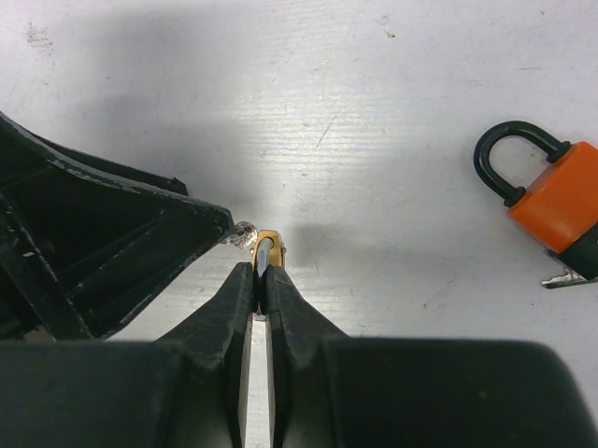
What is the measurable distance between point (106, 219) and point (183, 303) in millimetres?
107

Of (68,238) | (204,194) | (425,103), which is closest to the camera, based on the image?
(68,238)

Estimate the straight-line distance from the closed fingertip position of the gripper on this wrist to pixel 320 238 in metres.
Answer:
0.075

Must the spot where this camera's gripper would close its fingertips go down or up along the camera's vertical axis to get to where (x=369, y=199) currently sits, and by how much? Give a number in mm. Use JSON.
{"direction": "up", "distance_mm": 31}

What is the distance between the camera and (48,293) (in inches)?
4.92

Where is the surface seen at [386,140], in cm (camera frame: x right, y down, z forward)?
(4.3, -4.2, 20.6)

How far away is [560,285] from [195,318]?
7.18 inches

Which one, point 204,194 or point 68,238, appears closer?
point 68,238

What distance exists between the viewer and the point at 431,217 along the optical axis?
0.207 m

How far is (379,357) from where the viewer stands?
3.4cm

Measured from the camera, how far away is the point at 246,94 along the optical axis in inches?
8.47

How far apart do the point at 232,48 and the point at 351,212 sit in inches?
4.25

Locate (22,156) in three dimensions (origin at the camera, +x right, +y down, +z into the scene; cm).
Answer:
(-8.3, -2.1, 11.6)

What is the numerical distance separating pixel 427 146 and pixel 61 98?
214mm

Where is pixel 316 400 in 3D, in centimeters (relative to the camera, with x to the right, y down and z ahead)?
(0.2, 1.9, 4.5)

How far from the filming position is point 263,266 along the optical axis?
0.145 metres

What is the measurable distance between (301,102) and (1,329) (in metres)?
0.164

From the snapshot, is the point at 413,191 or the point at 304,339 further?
the point at 413,191

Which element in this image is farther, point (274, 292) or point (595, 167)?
point (595, 167)

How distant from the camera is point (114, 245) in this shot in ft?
0.482

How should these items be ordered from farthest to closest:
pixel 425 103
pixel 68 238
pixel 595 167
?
pixel 425 103 > pixel 595 167 > pixel 68 238

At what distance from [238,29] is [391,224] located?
5.10 inches

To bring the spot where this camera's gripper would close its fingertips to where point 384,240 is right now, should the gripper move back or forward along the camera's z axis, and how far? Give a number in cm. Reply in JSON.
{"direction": "forward", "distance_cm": 6.4}

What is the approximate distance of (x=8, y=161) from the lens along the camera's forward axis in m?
0.114

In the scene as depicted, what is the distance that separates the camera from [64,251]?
5.37 inches

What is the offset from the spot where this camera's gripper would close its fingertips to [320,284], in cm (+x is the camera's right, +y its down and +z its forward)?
(2.6, 1.5, 7.3)

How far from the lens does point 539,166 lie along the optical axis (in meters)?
0.194
